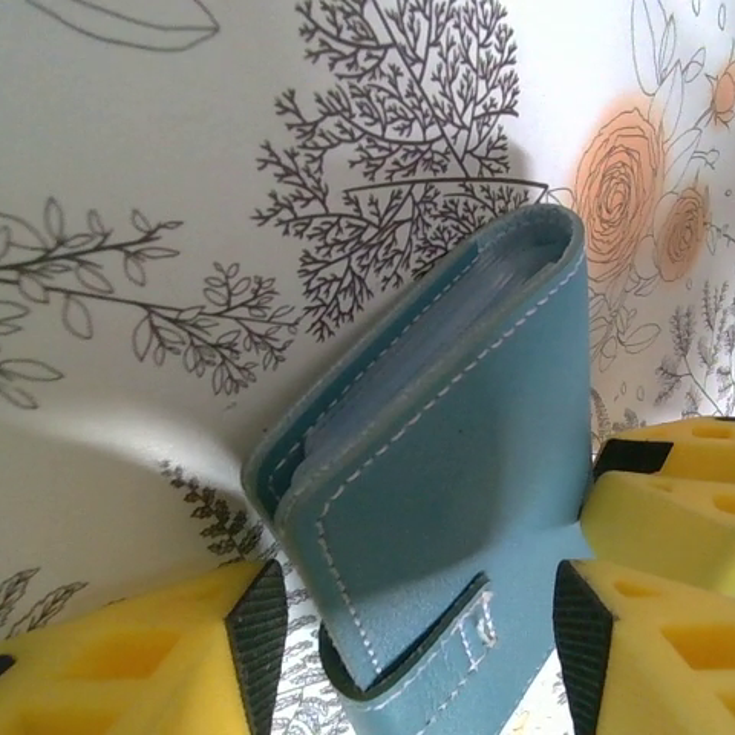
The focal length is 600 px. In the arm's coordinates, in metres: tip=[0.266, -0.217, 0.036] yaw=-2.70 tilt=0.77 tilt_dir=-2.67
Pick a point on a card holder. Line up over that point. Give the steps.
Card holder: pixel (420, 486)
Spot straight below the gripper: (414, 581)
Error right in the picture ≈ 0.000 m
Error up in the picture ≈ 0.019 m
Picture right, in the arm's axes = (cos(yaw), sin(yaw)) = (cos(-2.70), sin(-2.70)) = (-0.904, -0.427)
Picture up, in the arm's axes = (-sin(yaw), cos(yaw)) = (0.427, -0.904)
Move = error right · picture right + error up · picture up = 0.000 · (-0.904, -0.427) + 0.019 · (0.427, -0.904) = (0.008, -0.017) m
Target = tip + move = (0.266, -0.217) + (0.008, -0.017) = (0.274, -0.234) m
Distance to move = √(0.008² + (-0.017)²) = 0.019 m
Lined up before the move (within 0.02 m)? 0.019 < 0.02, so yes
